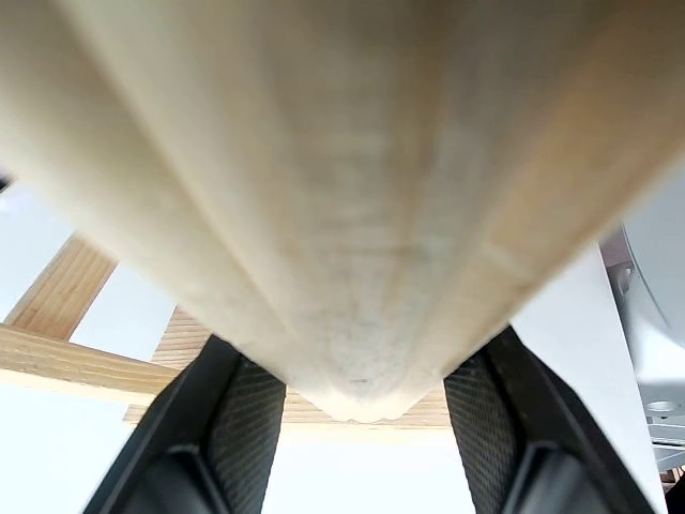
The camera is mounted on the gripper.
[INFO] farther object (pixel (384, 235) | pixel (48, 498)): pixel (48, 498)
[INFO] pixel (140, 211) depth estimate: 4.2 cm
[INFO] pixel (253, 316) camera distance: 5.8 cm
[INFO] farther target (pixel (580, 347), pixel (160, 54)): pixel (580, 347)
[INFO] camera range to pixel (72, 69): 3.5 cm
